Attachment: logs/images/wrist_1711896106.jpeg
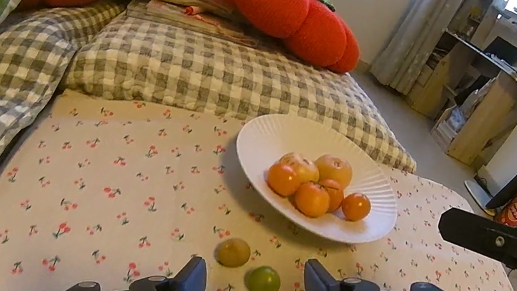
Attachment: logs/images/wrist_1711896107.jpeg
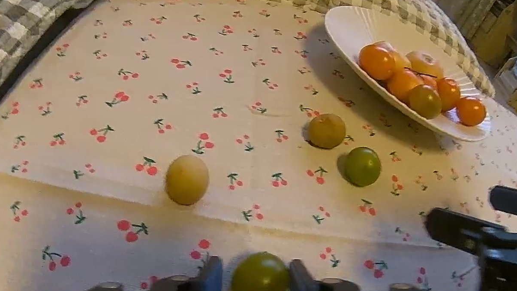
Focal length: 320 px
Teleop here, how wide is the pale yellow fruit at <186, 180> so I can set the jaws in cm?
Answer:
2.5 cm
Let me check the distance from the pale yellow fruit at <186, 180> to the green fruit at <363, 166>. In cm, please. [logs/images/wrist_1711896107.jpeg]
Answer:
12.3 cm
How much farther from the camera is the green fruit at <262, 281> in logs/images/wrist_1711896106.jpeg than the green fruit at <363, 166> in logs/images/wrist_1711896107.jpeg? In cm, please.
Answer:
5.0 cm
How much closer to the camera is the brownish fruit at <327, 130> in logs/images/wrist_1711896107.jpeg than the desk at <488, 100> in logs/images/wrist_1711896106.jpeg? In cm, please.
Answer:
130.7 cm
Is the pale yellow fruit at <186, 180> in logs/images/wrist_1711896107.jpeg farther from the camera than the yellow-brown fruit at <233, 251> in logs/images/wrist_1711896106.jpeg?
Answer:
No
